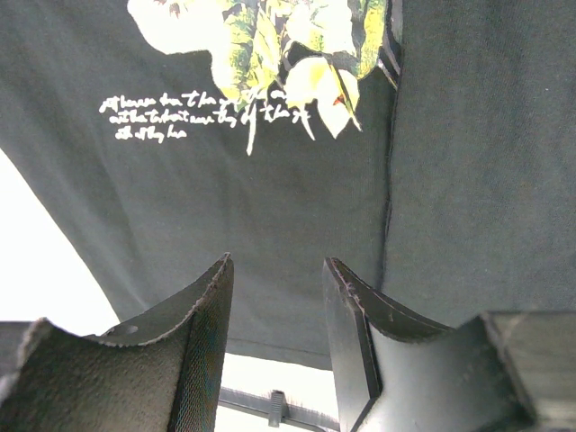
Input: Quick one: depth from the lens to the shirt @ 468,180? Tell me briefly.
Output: The depth of the shirt @ 468,180 is 16.2 centimeters.
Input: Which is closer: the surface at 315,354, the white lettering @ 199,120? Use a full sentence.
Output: Checking the surface at 315,354 against the white lettering @ 199,120, the one with less depth is the white lettering @ 199,120.
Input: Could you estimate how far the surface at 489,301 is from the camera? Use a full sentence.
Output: The distance from the camera to the surface at 489,301 is 20.2 centimeters.
